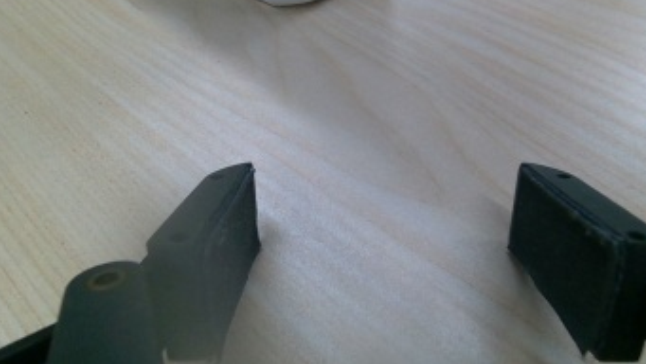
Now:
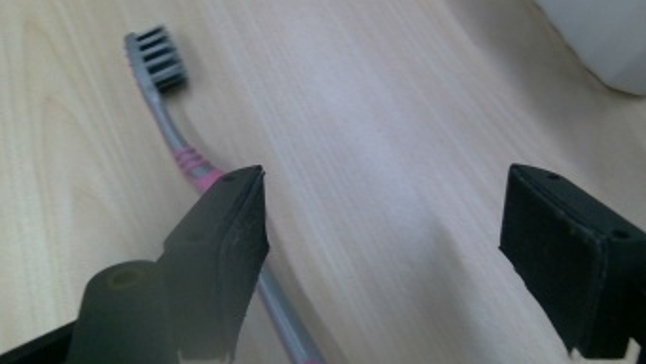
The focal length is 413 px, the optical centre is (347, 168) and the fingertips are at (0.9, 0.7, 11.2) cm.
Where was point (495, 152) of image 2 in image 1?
[163, 96]
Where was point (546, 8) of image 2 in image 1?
out of view
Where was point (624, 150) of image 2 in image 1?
[303, 54]
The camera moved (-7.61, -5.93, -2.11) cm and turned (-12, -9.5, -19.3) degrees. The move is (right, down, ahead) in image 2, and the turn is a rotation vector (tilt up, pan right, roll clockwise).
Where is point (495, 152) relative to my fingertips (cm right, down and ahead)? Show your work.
In image 1: (163, 96)
Lens distortion: small
With the camera's turn undone = (163, 96) rotated by (12, 9.5, 19.3) degrees = (277, -38)
Shift in x = 277 - 495 = -218 px
Pixels from centre = 277 - 347 = -70 px
Depth = (focal length * move right - pixels from centre * move ahead) / shift = (413 * (-7.61) - (-70) * (-2.11)) / (-218) = (-3142.93 - 147.7) / (-218) = -3290.63 / (-218) = 15.1 cm
Right of the camera = (x - centre x) * depth / focal length = (495 - 347) * 15.1 / 413 = 5.4 cm
Down from the camera = (y - centre y) * depth / focal length = (152 - 168) * 15.1 / 413 = -0.6 cm
From the fingertips = (right, down, depth) - fingertips = (5.4, -0.6, 15.1) - (0.9, 0.7, 11.2) = (4.5, -1.3, 3.9) cm
Between the fingers? no
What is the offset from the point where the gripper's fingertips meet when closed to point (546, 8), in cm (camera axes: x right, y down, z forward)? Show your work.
In image 1: out of view, so can't triangulate
Estimated depth ~ 16.2 cm
Right of the camera = (x - centre x) * depth / focal length = (546 - 347) * 16.2 / 413 = 7.8 cm
Down from the camera = (y - centre y) * depth / focal length = (8 - 168) * 16.2 / 413 = -6.3 cm
From the fingertips = (right, down, depth) - fingertips = (7.8, -6.3, 16.2) - (0.9, 0.7, 11.2) = (6.9, -7.0, 5.0) cm
Between the fingers? no
